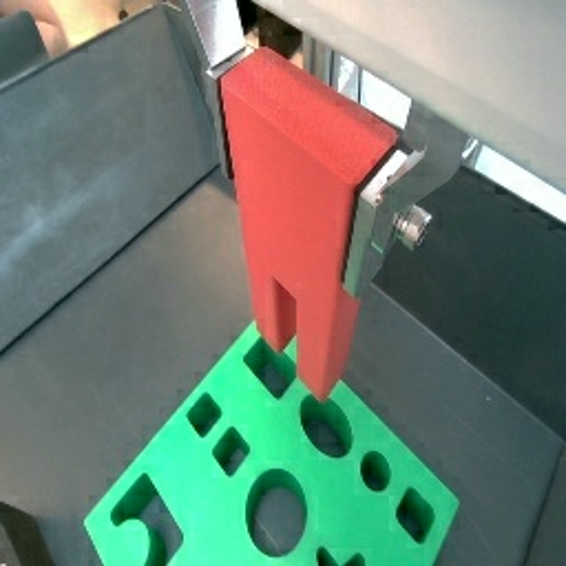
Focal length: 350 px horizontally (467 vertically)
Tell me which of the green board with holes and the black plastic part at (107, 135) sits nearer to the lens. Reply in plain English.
I'd say the green board with holes.
